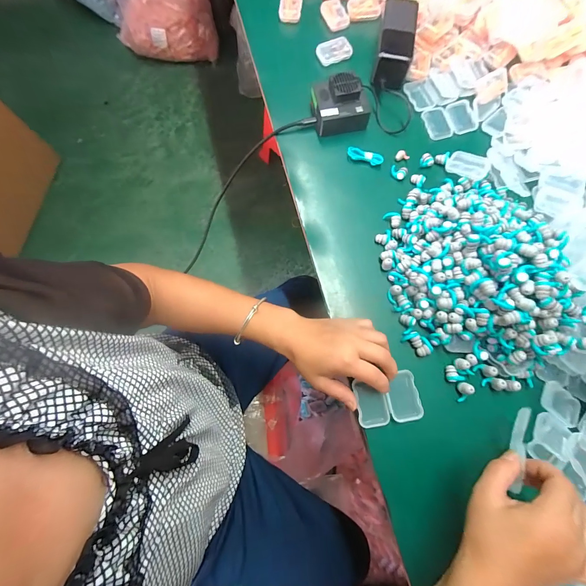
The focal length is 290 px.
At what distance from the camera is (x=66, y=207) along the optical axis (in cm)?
124.6

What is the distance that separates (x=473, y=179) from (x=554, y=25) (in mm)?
303

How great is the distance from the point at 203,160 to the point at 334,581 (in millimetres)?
1422

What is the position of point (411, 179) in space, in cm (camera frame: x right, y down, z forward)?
(17.6, -16.8, 43.3)

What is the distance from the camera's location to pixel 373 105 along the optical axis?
46.0 centimetres

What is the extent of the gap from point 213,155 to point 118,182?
42.7 centimetres

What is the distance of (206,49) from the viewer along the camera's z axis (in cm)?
139.4

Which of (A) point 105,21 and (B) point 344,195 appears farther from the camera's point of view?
(A) point 105,21

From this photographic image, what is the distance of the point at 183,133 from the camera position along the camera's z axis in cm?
136.7

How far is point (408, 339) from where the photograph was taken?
36.9 cm

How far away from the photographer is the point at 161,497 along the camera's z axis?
259 millimetres

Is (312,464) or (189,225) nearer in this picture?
(312,464)

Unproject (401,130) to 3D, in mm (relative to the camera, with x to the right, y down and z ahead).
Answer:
(168, -253, 454)

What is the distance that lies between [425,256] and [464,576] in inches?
12.29

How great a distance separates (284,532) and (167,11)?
189.8 cm

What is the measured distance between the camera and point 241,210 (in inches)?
48.75

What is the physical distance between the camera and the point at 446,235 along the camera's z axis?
14.74 inches

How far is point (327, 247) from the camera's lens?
410mm

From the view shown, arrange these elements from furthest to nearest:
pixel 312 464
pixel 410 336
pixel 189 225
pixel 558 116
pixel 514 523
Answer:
pixel 189 225
pixel 312 464
pixel 558 116
pixel 410 336
pixel 514 523

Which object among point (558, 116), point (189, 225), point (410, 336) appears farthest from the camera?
point (189, 225)

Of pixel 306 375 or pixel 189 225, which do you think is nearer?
pixel 306 375

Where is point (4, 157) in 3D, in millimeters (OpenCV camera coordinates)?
(-1135, -531, 1150)

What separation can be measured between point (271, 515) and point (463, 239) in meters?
0.525
